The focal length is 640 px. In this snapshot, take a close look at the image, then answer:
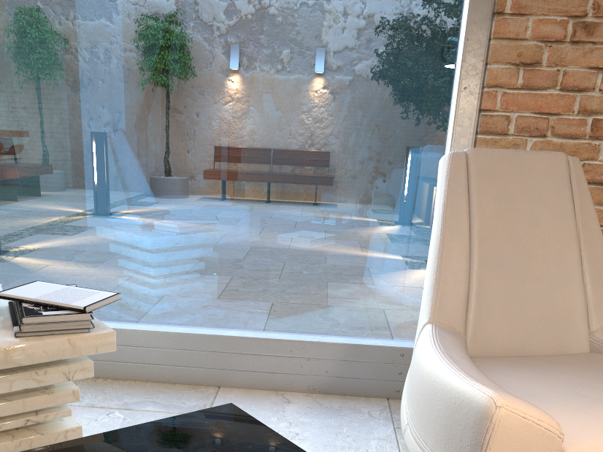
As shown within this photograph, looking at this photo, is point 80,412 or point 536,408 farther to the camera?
point 80,412

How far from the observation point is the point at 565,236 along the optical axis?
2.02m

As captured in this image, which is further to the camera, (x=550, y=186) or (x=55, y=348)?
(x=550, y=186)

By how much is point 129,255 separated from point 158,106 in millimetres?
575

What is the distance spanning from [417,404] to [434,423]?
133mm

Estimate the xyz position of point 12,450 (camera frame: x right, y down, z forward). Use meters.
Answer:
(-0.76, 0.58, 1.56)

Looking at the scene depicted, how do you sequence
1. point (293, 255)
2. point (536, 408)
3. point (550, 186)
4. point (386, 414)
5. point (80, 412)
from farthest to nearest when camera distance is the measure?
point (293, 255)
point (386, 414)
point (80, 412)
point (550, 186)
point (536, 408)

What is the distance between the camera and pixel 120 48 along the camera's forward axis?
8.13 ft

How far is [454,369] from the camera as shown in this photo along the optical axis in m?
1.41

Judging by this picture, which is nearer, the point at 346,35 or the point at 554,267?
the point at 554,267

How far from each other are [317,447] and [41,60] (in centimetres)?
173

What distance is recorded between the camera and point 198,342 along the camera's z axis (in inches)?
100

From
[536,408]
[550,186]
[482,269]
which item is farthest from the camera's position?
[550,186]

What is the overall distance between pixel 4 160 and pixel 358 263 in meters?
1.44

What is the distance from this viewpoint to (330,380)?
8.34 feet

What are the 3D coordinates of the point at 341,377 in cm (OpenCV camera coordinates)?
(16, 61, 254)

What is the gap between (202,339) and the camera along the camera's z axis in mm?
2541

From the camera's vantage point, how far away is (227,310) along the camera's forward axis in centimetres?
259

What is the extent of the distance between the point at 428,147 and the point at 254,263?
78 centimetres

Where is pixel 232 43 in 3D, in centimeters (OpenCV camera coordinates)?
(-25, -64, 246)

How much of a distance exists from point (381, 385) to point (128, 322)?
1083 millimetres

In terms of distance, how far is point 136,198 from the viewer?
2543mm

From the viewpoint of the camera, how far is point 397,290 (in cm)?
255
